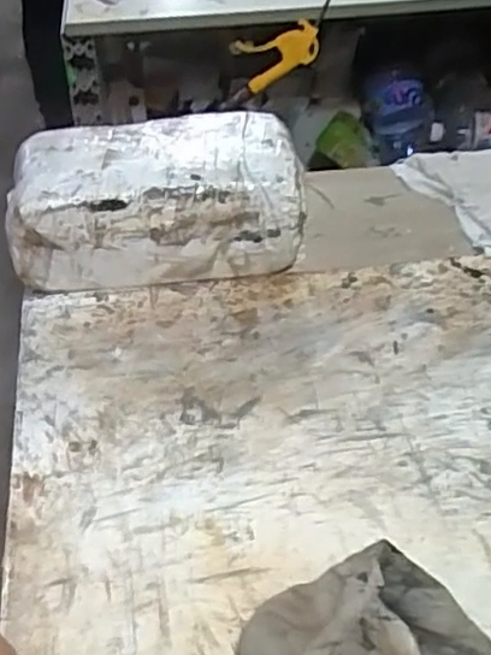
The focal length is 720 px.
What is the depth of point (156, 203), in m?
0.581
